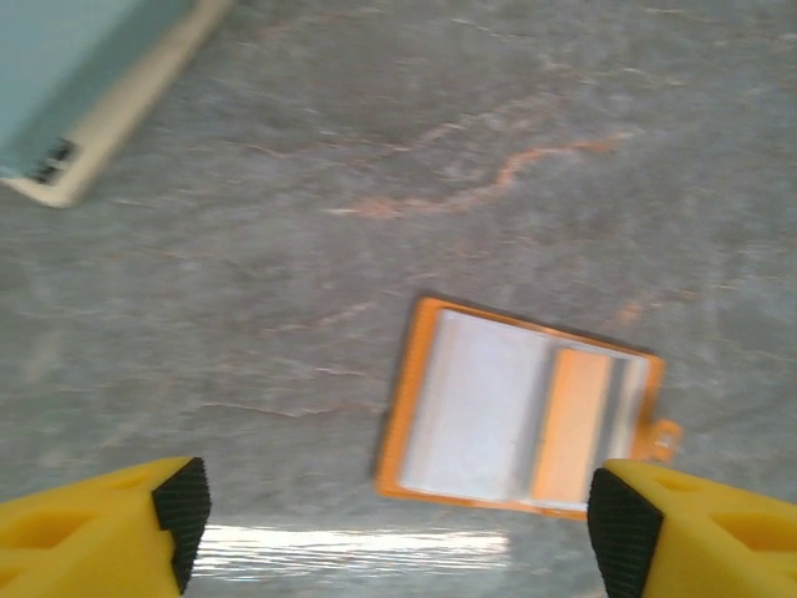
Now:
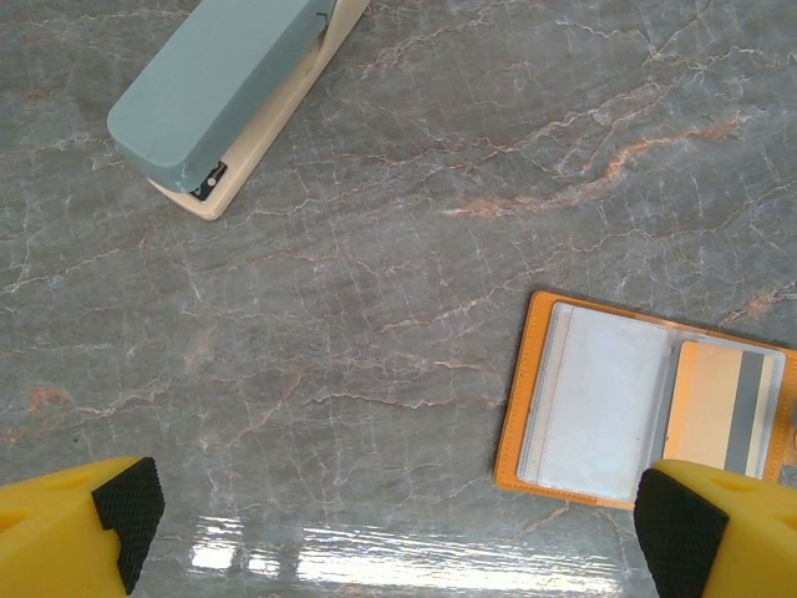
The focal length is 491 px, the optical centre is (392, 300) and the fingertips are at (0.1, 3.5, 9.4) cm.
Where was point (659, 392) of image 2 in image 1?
[534, 397]
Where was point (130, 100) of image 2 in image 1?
out of view
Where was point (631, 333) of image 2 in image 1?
[512, 340]
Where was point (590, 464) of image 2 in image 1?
[469, 468]
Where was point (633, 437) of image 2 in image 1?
[509, 441]
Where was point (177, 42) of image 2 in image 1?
out of view
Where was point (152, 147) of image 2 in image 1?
out of view
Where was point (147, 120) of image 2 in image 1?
out of view
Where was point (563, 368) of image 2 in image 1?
[446, 375]
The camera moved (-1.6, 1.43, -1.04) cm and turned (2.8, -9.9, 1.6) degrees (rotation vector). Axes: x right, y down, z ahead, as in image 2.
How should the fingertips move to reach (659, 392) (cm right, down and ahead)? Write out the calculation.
Same point in image 1: (534, 397)
Lens distortion: small
Corrected for the turn = (534, 397) rotated by (-2.8, 9.9, -1.6) degrees = (637, 424)
Shift in y = 424 − 392 = 32 px
Pixels from centre = 424 − 300 = 124 px
Depth = (focal length × move down − pixels from centre × move ahead) / shift = (491 × 1.43 − 124 × (-1.04)) / 32 = (702.13 − (-128.96)) / 32 = 831.09 / 32 = 26.0 cm
Right of the camera ≈ 14.3 cm
Down from the camera ≈ 4.9 cm
Offset = (right, down, depth) − fingertips = (14.3, 4.9, 26.0) − (0.1, 3.5, 9.4) = (14.2, 1.4, 16.6) cm
Would the fingertips close on that exact spot? no
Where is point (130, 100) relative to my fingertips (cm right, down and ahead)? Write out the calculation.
Same point in image 1: out of view, so can't triangulate
Depth by eye ≈ 18.0 cm
Right of the camera = (x − centre x) × depth / focal length = (130 − 392) × 18.0 / 491 = -9.6 cm
Down from the camera = (y − centre y) × depth / focal length = (100 − 300) × 18.0 / 491 = -7.3 cm
Offset = (right, down, depth) − fingertips = (-9.6, -7.3, 18.0) − (0.1, 3.5, 9.4) = (-9.7, -10.8, 8.6) cm
Would the fingertips close on that exact spot? no
